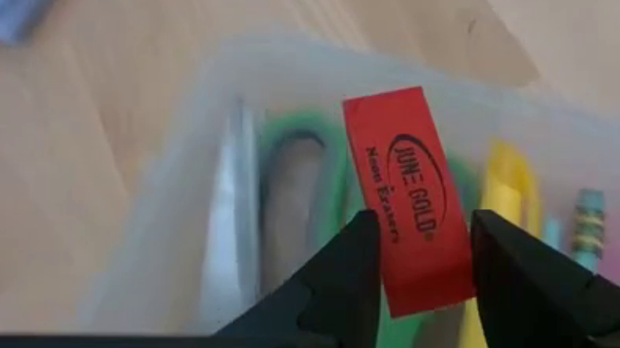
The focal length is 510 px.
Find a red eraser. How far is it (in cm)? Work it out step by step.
Position in the image: (403, 178)
Opposite edges: (385, 93), (438, 309)
Apparent span = √((438 − 385)² + (309 − 93)²) = 222 px
Real span ≈ 4.9 cm
Distance from the camera = focal length × real span ÷ apparent span = 510 × 4.9 ÷ 222 = 11.3 cm
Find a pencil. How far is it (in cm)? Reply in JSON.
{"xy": [590, 227], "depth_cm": 14.4}
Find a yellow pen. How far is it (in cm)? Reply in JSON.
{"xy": [507, 197], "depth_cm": 13.7}
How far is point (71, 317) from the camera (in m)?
0.150
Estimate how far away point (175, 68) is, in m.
0.179
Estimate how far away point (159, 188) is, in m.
0.164
